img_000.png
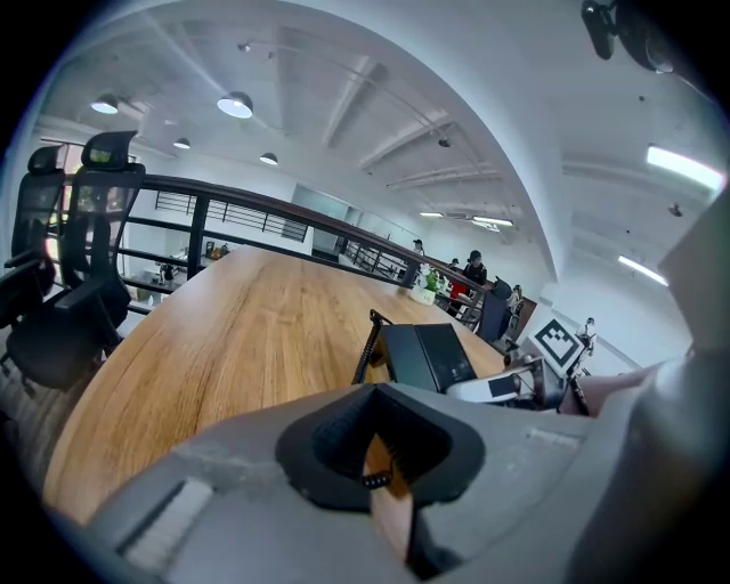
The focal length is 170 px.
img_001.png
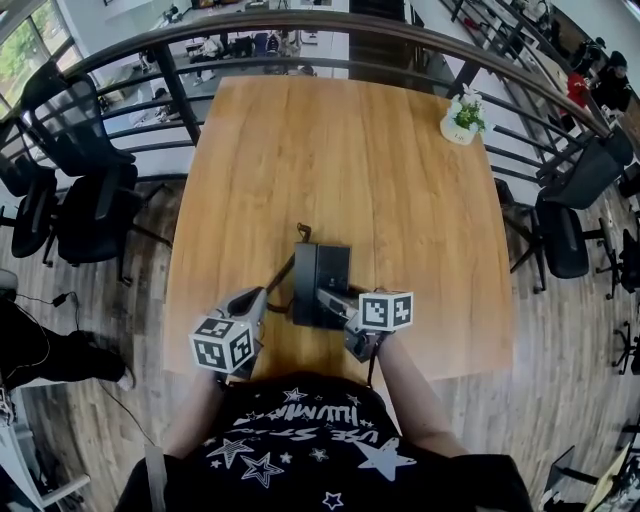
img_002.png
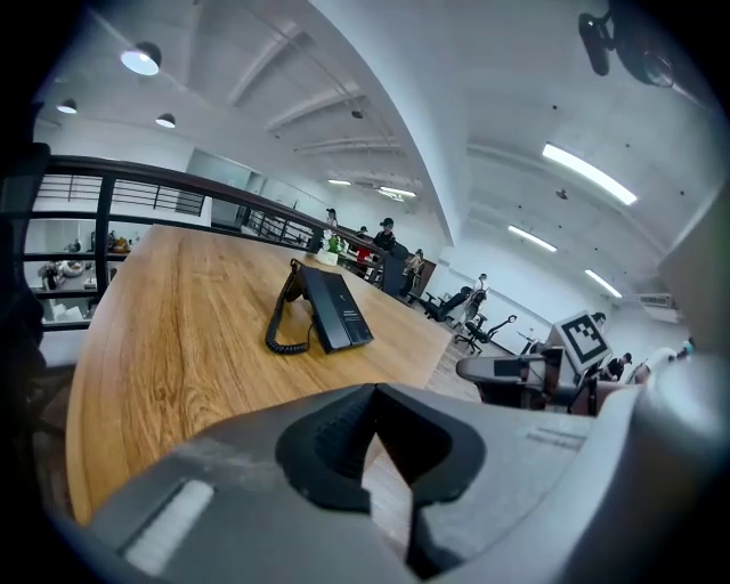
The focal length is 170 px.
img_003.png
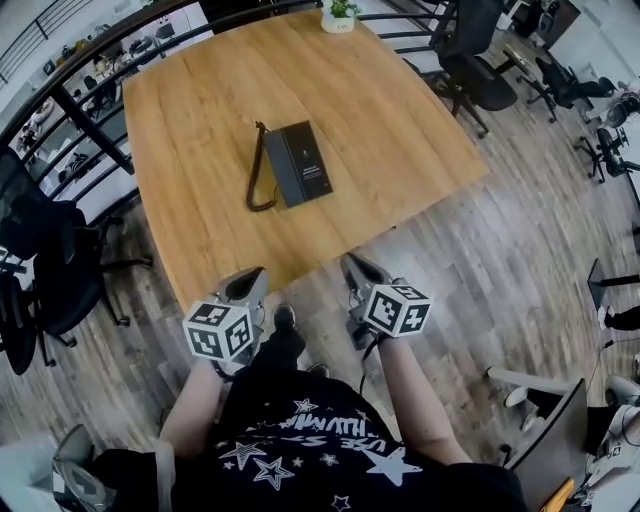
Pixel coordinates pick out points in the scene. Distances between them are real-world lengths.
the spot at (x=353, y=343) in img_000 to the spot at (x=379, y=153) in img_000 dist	559.4 cm
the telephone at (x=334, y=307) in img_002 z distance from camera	34.4 cm
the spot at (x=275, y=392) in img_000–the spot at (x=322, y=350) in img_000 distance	11.1 cm
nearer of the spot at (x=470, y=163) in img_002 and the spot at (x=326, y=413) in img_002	the spot at (x=326, y=413) in img_002
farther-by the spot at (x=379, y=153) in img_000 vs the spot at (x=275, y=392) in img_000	388.3 cm
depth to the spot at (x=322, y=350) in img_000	27.7 cm
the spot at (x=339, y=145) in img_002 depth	399.8 cm
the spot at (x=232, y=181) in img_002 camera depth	424.1 cm
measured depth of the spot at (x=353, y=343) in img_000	33.1 cm
